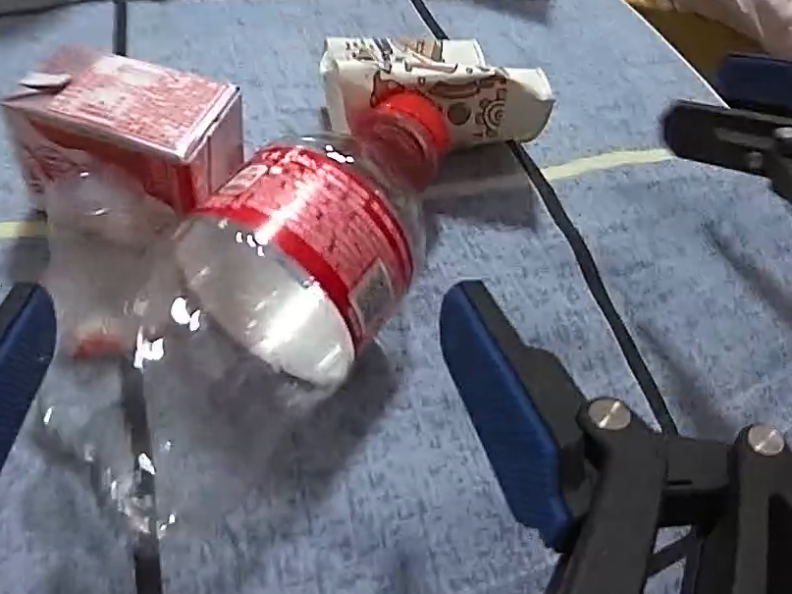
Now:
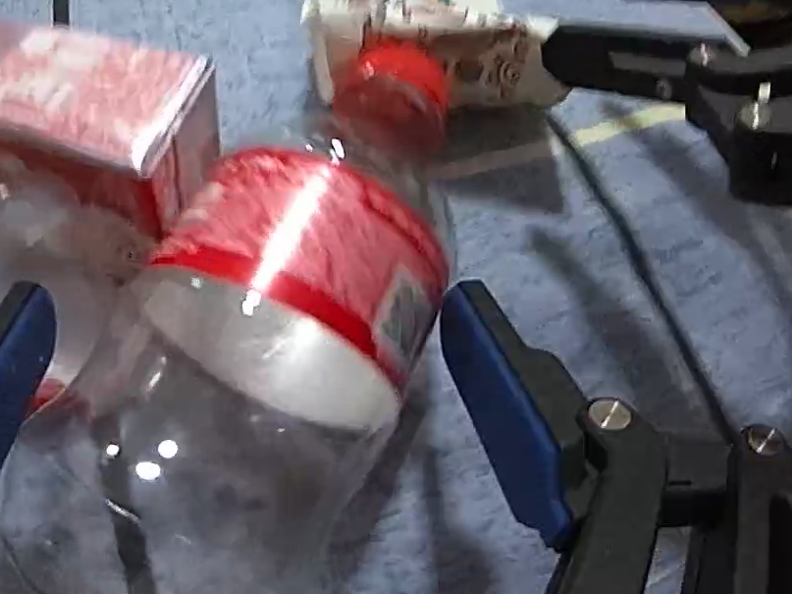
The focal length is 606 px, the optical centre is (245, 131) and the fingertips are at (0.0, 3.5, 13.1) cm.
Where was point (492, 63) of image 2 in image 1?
[478, 106]
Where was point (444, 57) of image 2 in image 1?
[439, 102]
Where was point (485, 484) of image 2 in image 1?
[439, 438]
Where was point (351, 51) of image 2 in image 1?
[364, 95]
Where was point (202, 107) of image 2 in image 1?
[231, 122]
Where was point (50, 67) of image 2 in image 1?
[116, 83]
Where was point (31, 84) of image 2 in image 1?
[102, 95]
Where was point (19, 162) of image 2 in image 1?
[87, 155]
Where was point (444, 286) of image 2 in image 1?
[414, 279]
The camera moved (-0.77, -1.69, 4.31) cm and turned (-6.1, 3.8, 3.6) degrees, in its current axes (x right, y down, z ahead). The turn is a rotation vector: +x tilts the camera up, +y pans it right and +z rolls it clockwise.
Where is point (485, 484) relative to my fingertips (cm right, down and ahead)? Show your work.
Same point in image 1: (439, 438)
Lens distortion: too large to triangulate
Depth ≈ 11.8 cm
Right of the camera ≈ 5.7 cm
Down from the camera ≈ 8.4 cm
From the fingertips = (right, down, depth) − fingertips = (5.7, 8.4, 11.8) − (0.0, 3.5, 13.1) = (5.7, 4.9, -1.3) cm
Between the fingers? no
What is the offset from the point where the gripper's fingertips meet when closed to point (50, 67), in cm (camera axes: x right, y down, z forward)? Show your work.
Same point in image 1: (116, 83)
Lens distortion: small
Without the rotation = (116, 83) rotated by (6.1, -3.8, -3.6) degrees = (66, 26)
Shift in y = 26 − 67 = -41 px
Pixels from centre = 26 − 131 = -105 px
Depth = (focal length × move down − pixels from centre × move ahead) ÷ shift = (606 × (-1.69) − (-105) × 4.31) ÷ (-41) = (-1024.14 − (-452.55)) ÷ (-41) = -571.59 ÷ (-41) = 13.9 cm
Right of the camera ≈ -4.6 cm
Down from the camera ≈ -1.5 cm
From the fingertips = (right, down, depth) − fingertips = (-4.6, -1.5, 13.9) − (0.0, 3.5, 13.1) = (-4.6, -5.0, 0.8) cm
Between the fingers? no
